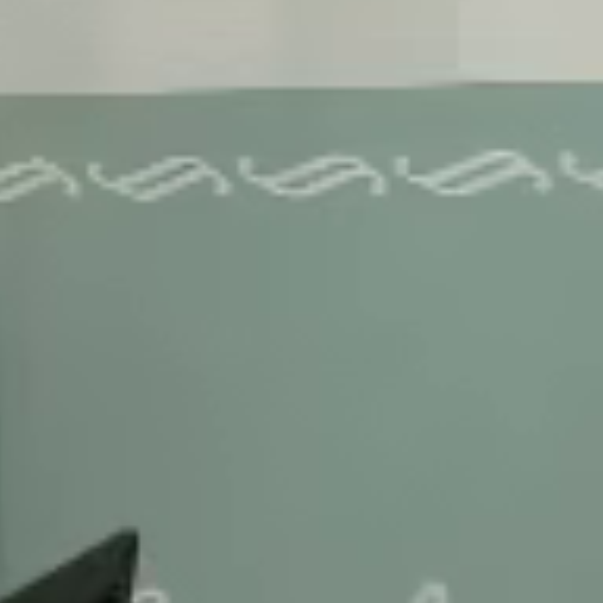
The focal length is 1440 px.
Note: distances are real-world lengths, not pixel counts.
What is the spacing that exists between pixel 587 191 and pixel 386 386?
63 mm

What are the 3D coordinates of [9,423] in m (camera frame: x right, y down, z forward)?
(-0.070, 0.029, 0.349)

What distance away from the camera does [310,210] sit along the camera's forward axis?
12.89 inches

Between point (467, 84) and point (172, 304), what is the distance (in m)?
0.085

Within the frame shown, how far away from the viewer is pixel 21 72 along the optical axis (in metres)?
0.342

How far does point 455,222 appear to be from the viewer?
0.319 meters

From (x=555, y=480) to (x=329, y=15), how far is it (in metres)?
0.116

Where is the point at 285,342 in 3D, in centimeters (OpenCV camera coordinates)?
(-0.4, 0.9, 33.1)

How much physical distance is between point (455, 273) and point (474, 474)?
0.149ft

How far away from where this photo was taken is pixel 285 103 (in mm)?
327

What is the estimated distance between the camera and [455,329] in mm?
321

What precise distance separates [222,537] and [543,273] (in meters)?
0.097

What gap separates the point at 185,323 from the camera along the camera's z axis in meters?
0.336

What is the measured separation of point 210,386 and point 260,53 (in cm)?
7.8

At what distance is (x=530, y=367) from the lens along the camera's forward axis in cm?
31.7

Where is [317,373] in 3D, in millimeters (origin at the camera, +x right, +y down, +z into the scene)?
(4, 17, 329)

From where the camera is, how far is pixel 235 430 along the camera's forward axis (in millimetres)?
335

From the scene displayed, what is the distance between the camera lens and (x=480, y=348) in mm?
320
